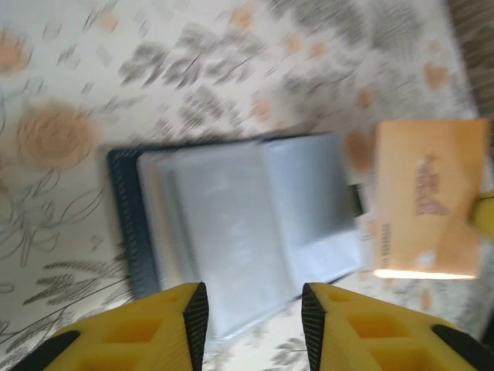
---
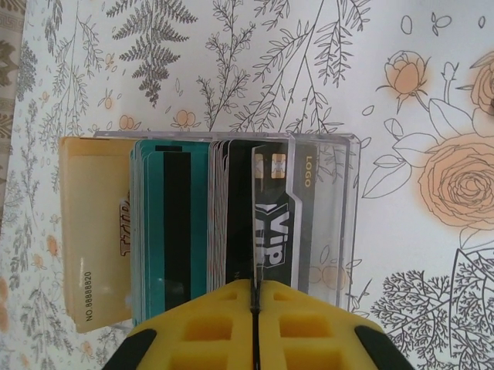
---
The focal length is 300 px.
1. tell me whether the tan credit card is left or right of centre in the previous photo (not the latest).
right
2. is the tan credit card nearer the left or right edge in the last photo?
left
